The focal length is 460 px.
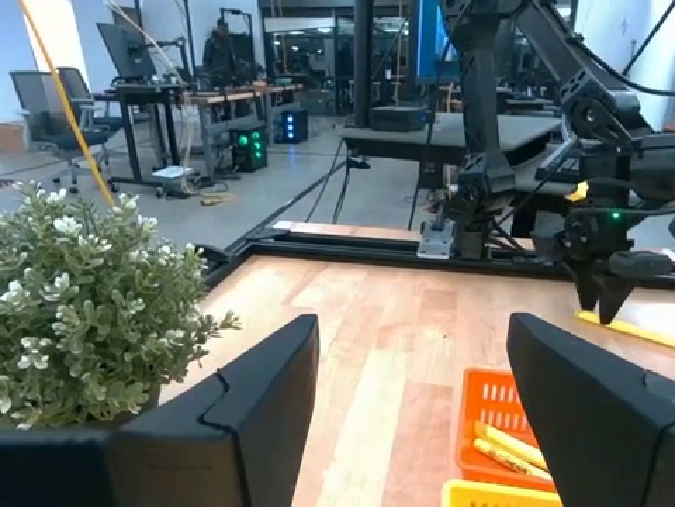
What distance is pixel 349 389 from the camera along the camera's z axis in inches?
18.04

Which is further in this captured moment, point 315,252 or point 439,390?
point 315,252

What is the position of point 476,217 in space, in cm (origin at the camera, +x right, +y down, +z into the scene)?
(21.3, -5.5, 68.2)

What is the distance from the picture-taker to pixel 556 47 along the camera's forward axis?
0.52 metres

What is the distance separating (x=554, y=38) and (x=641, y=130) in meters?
0.15

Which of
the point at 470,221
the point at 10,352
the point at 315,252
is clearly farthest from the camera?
the point at 315,252

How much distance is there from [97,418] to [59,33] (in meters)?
5.68

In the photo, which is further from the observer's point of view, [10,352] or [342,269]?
[342,269]

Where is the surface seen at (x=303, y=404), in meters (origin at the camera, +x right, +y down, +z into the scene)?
(-0.007, 0.030, 0.089)

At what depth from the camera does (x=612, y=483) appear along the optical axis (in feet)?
0.21

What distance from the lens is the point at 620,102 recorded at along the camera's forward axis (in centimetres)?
47.9

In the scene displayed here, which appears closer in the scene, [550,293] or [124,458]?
[124,458]

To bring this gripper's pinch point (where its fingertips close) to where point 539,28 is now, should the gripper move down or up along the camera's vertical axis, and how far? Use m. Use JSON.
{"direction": "up", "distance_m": 0.292}

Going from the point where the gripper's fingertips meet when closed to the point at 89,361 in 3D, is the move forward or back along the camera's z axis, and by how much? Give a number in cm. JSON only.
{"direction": "forward", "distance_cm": 16.7}

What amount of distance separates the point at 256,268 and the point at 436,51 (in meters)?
0.70

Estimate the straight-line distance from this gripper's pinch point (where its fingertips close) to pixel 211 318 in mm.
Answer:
272

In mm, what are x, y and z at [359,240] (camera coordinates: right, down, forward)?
(40, -23, 801)

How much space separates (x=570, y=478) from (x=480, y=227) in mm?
648

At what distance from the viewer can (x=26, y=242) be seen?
0.29m

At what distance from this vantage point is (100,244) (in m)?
0.27

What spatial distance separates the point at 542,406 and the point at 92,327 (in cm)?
26.4

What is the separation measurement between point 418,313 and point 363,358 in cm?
12.2

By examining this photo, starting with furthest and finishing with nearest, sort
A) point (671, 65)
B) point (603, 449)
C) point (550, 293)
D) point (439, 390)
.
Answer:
point (671, 65) → point (550, 293) → point (439, 390) → point (603, 449)

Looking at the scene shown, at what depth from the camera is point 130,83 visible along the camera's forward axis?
13.203 ft

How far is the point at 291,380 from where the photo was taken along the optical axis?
8.2 centimetres

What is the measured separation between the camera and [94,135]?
438.8cm

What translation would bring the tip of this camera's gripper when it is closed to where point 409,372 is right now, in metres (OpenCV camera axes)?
(0.058, 0.106, 0.370)
